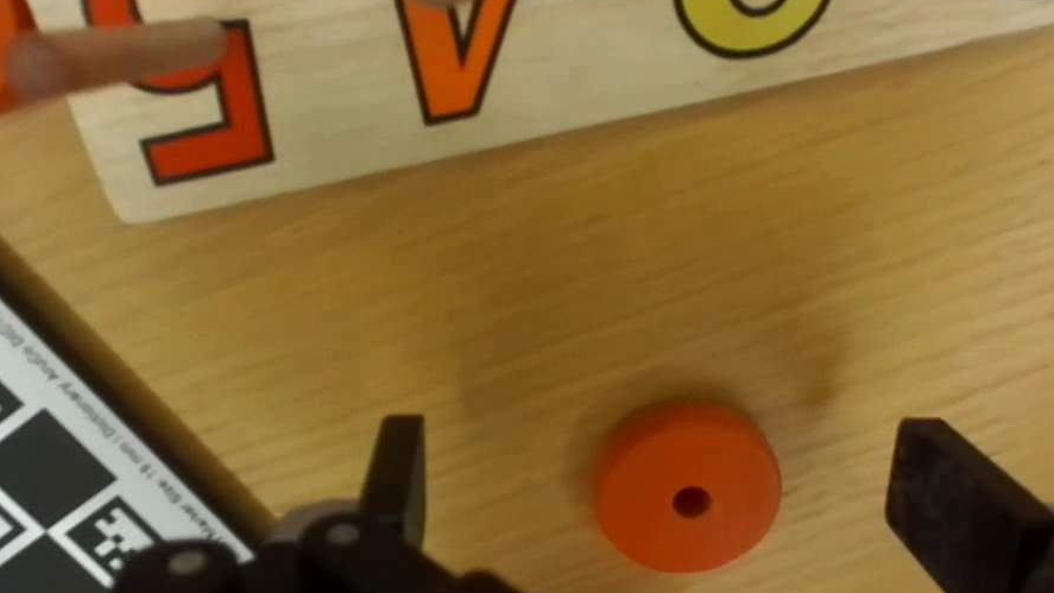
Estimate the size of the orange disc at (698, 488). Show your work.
Actual span ≈ 3.7 cm
Opposite edges: (595, 488), (781, 488)
Span in pixels = 781 − 595 = 186 px
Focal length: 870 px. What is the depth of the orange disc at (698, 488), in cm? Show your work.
Depth = focal length × actual span / span in pixels = 870 × 3.7 / 186 = 17.3 cm
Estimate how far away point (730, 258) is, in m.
0.164
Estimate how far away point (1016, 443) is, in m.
0.180
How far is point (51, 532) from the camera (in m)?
0.177
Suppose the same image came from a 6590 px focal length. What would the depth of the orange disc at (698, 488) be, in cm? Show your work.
Depth = focal length × actual span / span in pixels = 6590 × 3.7 / 186 = 131.1 cm
